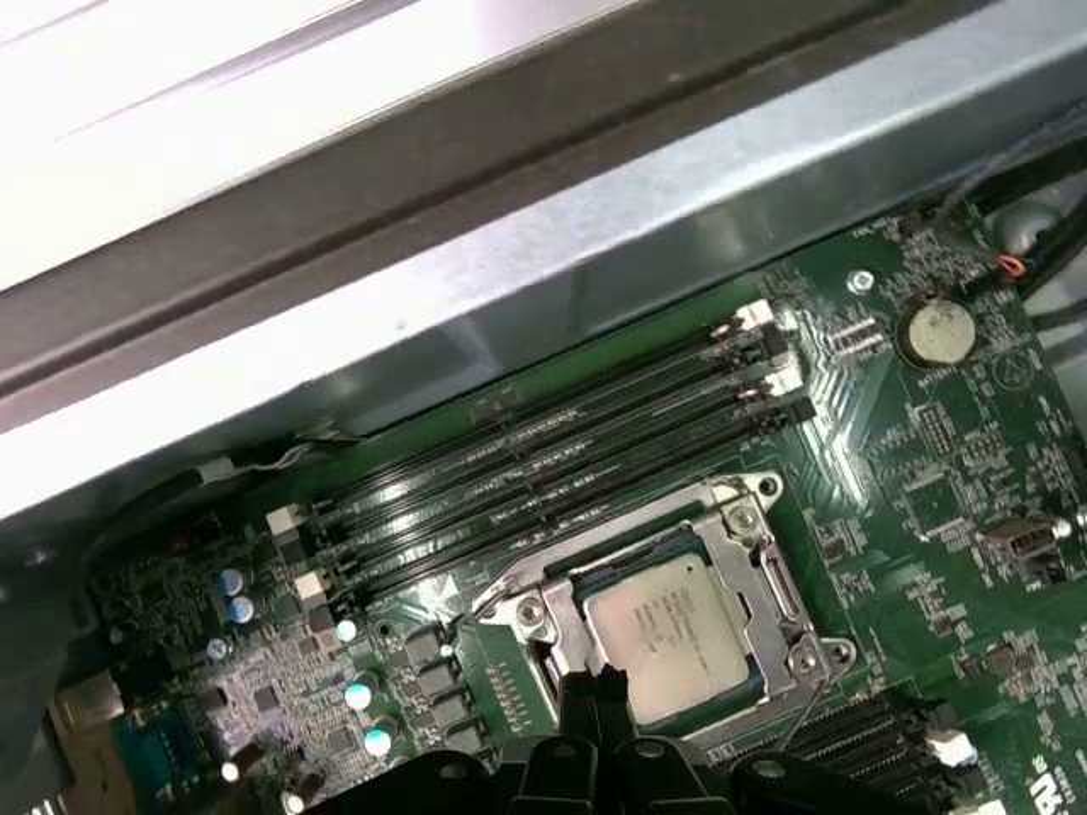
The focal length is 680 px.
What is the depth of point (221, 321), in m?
0.060
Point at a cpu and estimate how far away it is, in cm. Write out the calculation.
Position in the image: (668, 635)
Opposite edges: (639, 573), (703, 700)
Apparent span = √((703 − 639)² + (700 − 573)²) = 142 px
Actual span ≈ 4.3 cm
Distance = focal length × actual span ÷ apparent span = 680 × 4.3 ÷ 142 = 20.6 cm
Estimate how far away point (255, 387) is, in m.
0.060
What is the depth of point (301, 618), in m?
0.208
